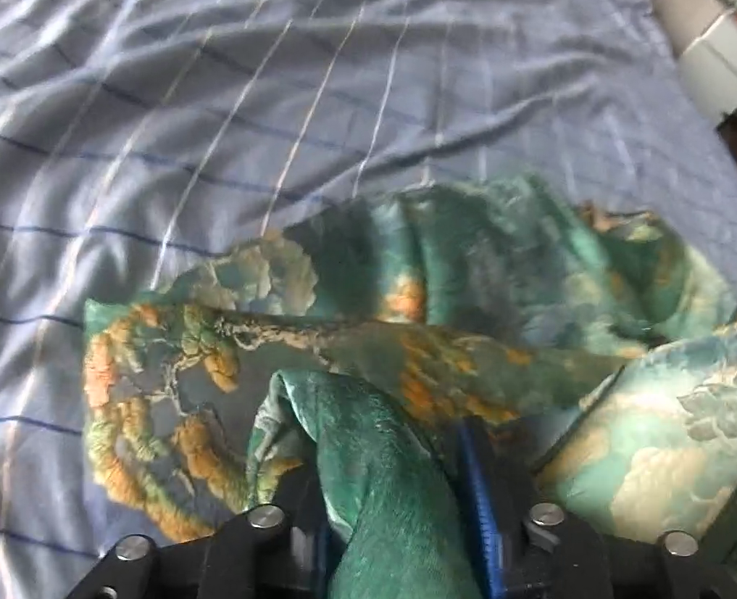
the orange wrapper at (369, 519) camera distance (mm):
orange wrapper not visible
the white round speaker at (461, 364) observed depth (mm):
no white round speaker in view
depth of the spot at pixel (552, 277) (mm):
271
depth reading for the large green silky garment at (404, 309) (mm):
220
